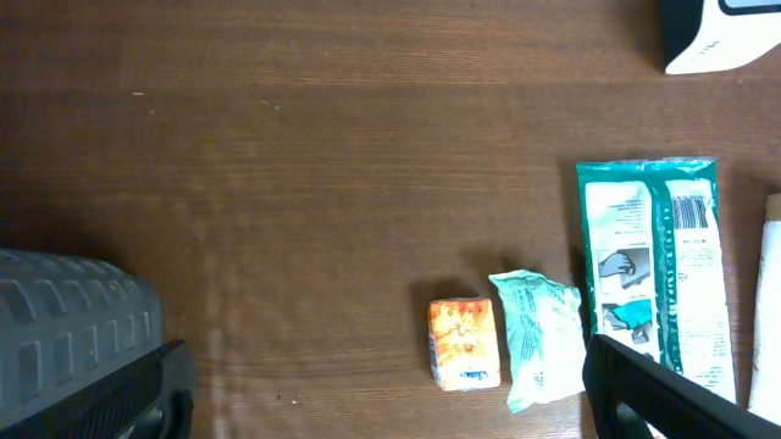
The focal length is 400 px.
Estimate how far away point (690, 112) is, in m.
0.39
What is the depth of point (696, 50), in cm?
35.4
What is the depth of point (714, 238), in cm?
36.4
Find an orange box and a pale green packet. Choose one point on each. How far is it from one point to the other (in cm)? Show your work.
Orange box: pixel (461, 327), depth ≈ 33.6 cm
Pale green packet: pixel (541, 303), depth ≈ 32.2 cm
Gap across the image ≈ 6.7 cm
Depth gap = 33.6 - 32.2 = 1.4 cm
Total distance = sqrt(gap across the image^2 + depth gap^2) = sqrt(6.7^2 + 1.4^2) = 6.8 cm
